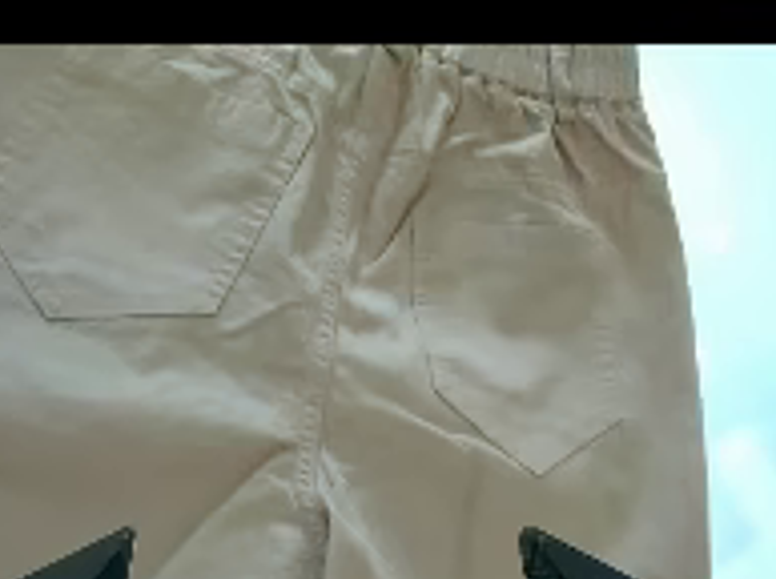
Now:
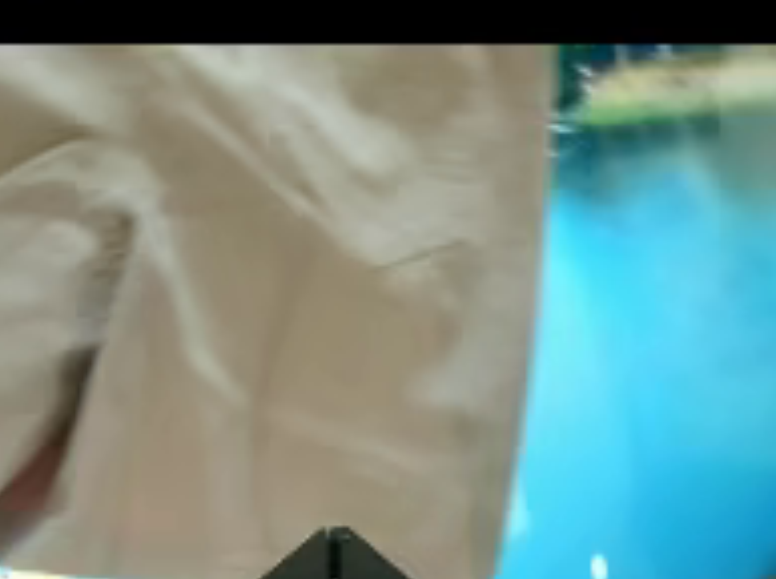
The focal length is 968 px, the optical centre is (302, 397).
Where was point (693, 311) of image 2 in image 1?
out of view
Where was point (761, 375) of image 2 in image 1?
out of view
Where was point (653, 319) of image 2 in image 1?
out of view
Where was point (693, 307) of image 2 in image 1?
out of view
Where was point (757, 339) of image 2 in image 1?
out of view
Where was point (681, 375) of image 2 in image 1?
out of view
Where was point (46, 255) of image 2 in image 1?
[262, 549]
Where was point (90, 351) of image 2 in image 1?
out of view
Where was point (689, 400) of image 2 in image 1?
out of view
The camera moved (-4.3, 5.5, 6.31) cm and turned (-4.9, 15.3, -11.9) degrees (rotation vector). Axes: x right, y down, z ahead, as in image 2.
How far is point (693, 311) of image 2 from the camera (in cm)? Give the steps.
In image 1: out of view, so can't triangulate
Depth: about 52.4 cm
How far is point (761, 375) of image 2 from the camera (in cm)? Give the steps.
In image 1: out of view, so can't triangulate
Depth: about 55.7 cm
